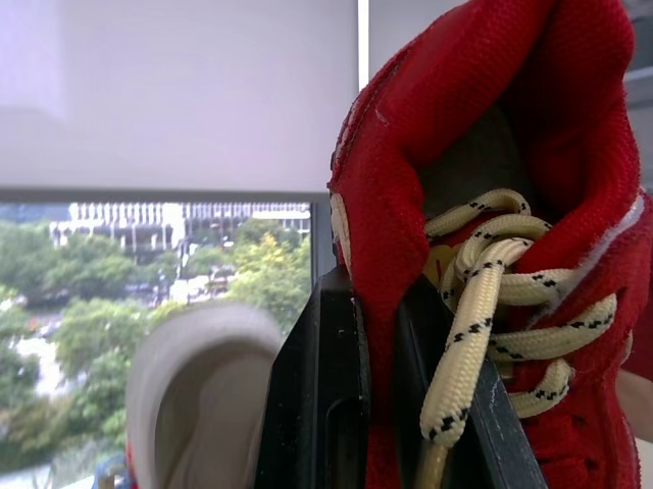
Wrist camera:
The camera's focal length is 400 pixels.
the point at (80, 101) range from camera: 786 millimeters.
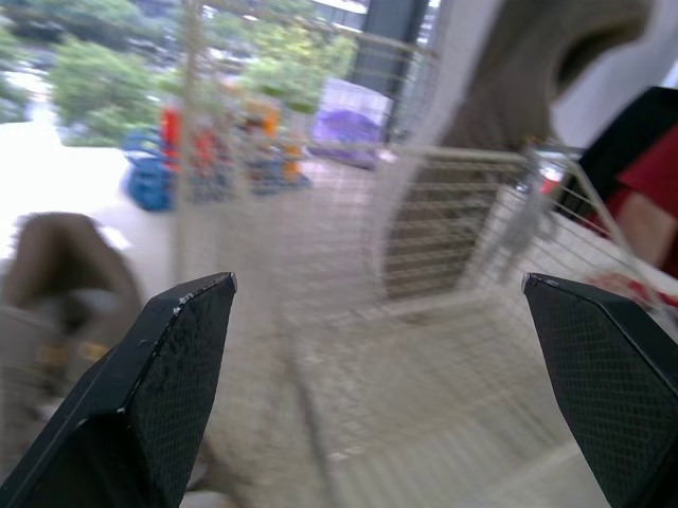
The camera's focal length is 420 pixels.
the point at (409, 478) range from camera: 244 millimeters.
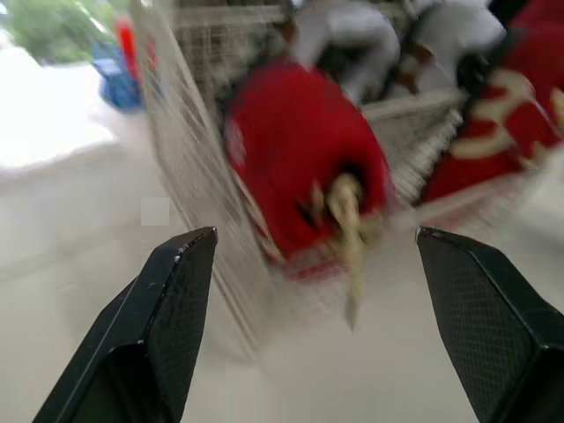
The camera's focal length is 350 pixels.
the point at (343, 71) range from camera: 197 millimeters.
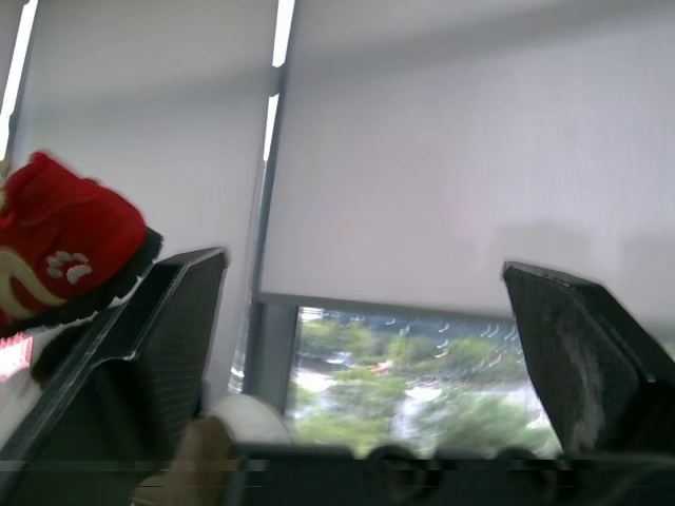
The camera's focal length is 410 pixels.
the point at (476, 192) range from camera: 709 millimeters.
